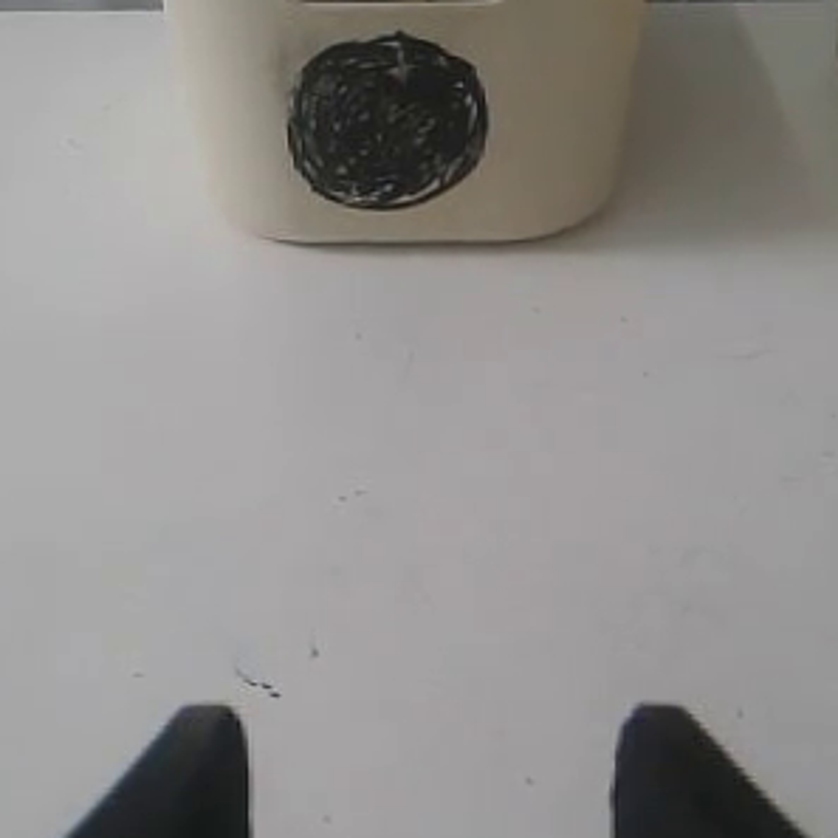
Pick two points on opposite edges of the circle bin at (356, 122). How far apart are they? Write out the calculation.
Physical size ≈ 15.6 cm
Edge pixels: (170, 31), (639, 31)
Size in pixels = 639 − 170 = 469 px
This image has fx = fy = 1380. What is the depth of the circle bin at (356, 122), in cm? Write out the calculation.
Distance from the camera = focal length × physical size ÷ size in pixels = 1380 × 15.6 ÷ 469 = 45.9 cm
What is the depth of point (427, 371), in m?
0.440
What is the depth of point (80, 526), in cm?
38.2
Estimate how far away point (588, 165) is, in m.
0.490
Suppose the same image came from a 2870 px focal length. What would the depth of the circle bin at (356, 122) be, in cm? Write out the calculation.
Distance from the camera = focal length × physical size ÷ size in pixels = 2870 × 15.6 ÷ 469 = 95.5 cm
